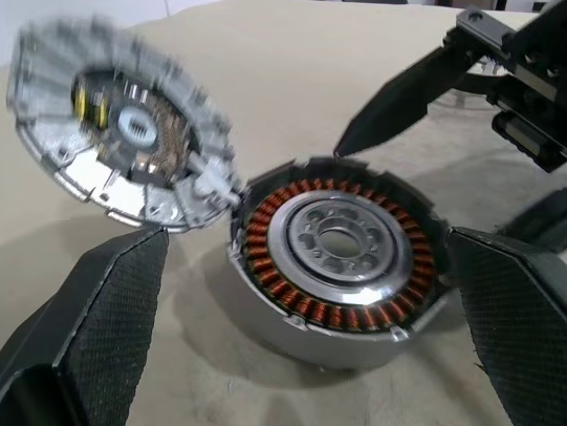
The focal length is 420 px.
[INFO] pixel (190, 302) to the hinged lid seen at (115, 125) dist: 8 cm.
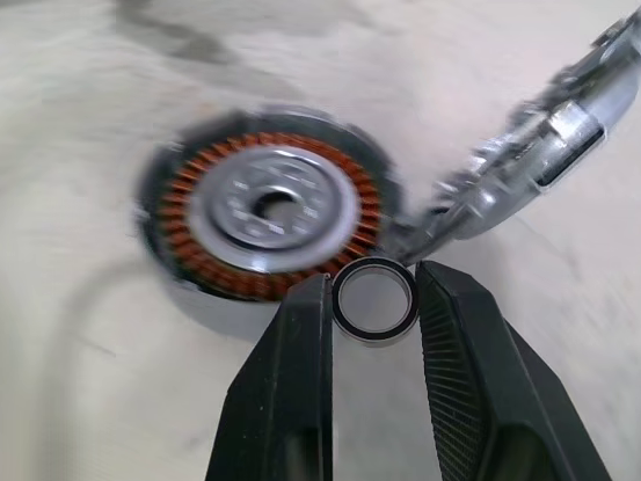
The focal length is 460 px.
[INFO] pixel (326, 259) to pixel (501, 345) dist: 9 cm.
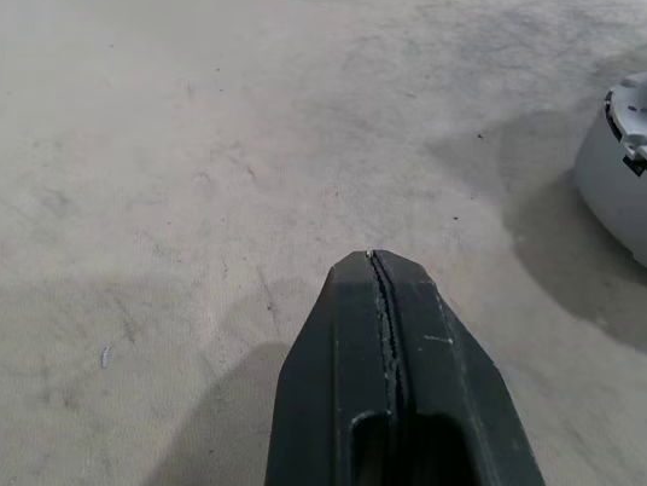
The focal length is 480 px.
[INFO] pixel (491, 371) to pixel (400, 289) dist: 2 cm.
